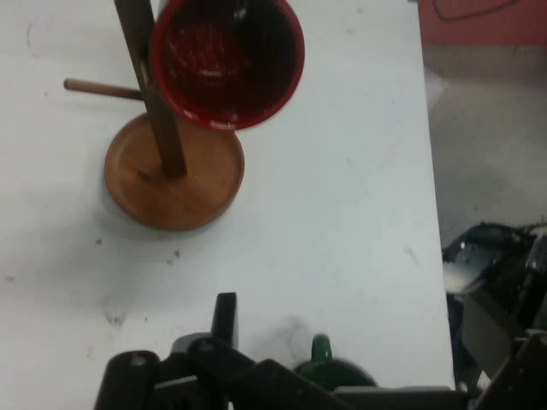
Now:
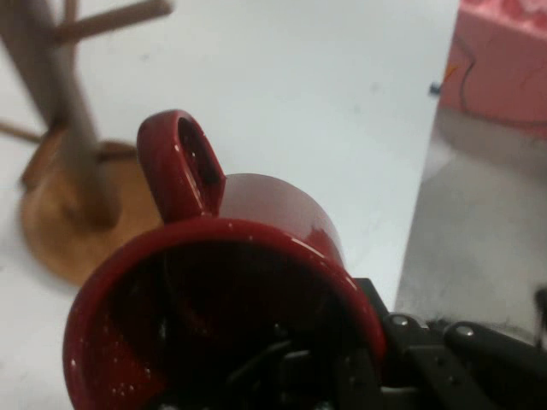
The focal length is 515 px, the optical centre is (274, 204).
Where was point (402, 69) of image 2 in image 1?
out of view
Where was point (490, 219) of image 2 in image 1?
[498, 131]
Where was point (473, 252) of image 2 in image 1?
[492, 164]
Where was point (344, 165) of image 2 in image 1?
[356, 80]
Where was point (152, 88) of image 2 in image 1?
hidden
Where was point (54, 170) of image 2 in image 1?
[121, 146]
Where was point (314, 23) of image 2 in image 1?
out of view
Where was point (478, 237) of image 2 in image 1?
[492, 149]
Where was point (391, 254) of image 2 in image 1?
[419, 139]
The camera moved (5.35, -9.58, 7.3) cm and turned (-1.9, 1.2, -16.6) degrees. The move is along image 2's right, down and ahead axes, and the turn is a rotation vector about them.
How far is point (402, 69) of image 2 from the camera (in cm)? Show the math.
Match in image 1: out of view, so can't triangulate
Estimated depth ≈ 61.6 cm
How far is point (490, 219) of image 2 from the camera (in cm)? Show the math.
Match in image 1: (498, 131)
Lens distortion: small
Without the rotation = (498, 131) rotated by (1.9, -1.2, 16.6) degrees = (500, 180)
Disparity in y = 180 - 219 = -39 px
Pixels from centre = 180 - 204 = -24 px
Depth = (focal length × move down - pixels from centre × move ahead) / disparity = (515 × (-9.58) - (-24) × 7.3) / (-39) = (-4933.7 - (-175.2)) / (-39) = -4758.5 / (-39) = 122.0 cm
